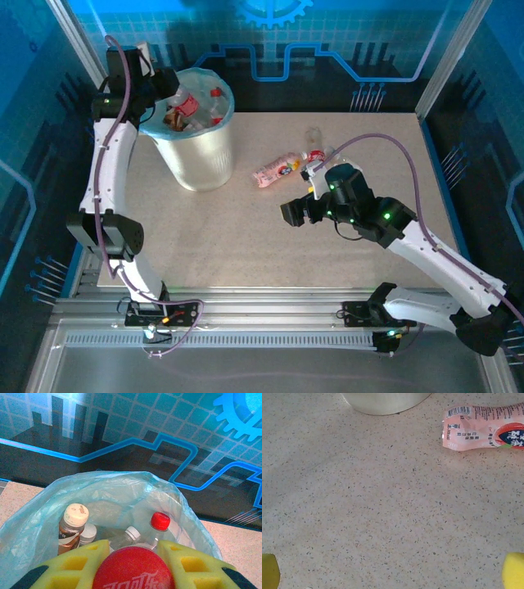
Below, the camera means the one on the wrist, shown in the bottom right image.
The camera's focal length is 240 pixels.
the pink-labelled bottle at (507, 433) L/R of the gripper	right
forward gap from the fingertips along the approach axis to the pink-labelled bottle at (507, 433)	257mm
